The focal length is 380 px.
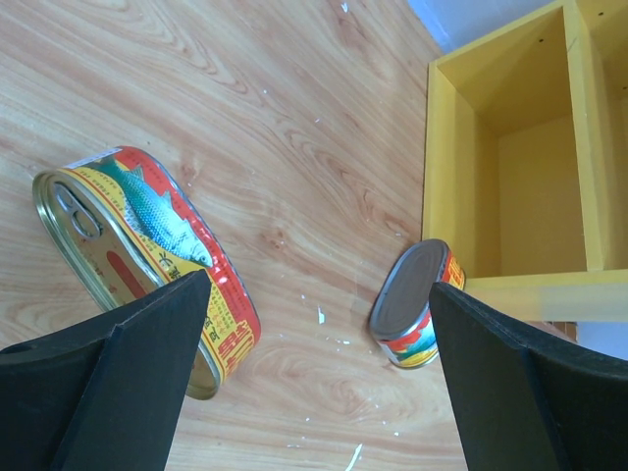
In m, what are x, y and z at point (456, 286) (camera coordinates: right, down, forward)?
(0.143, 0.049, 0.399)

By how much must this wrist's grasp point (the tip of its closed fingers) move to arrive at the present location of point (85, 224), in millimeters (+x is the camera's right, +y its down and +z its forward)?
(-120, -26, 47)

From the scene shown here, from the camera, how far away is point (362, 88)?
1.457ft

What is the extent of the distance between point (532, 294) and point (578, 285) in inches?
2.47

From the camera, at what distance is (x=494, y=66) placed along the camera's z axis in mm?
545

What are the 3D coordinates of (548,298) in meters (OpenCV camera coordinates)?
(0.254, 0.066, 0.422)

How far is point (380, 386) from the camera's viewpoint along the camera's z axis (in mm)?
396

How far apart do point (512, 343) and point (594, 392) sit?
0.026 meters

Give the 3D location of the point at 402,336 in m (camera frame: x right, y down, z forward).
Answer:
(0.075, 0.088, 0.348)

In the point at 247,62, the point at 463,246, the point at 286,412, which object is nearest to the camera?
the point at 286,412

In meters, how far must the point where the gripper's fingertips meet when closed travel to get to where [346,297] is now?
0.234

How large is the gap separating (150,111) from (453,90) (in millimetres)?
485

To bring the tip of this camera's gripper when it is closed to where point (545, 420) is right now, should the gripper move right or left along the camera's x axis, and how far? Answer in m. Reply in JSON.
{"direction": "right", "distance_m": 0.045}

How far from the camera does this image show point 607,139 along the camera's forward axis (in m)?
0.459

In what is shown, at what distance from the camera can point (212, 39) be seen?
30.6 centimetres

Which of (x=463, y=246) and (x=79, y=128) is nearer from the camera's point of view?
(x=79, y=128)

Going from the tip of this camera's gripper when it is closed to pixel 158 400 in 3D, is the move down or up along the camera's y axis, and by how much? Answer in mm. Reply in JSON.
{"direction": "down", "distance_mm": 26}

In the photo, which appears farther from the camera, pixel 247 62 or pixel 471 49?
pixel 471 49

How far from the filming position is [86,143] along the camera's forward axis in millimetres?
231

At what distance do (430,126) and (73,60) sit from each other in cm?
43.6

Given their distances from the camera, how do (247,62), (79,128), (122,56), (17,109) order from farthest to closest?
(247,62) → (122,56) → (79,128) → (17,109)

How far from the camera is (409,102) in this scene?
51.8 centimetres

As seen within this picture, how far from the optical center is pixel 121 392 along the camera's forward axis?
0.084 m

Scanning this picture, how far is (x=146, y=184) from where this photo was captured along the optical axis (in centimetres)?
19.3

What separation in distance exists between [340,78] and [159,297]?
0.368 meters

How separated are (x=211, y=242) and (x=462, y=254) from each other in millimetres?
418

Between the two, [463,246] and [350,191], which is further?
[463,246]
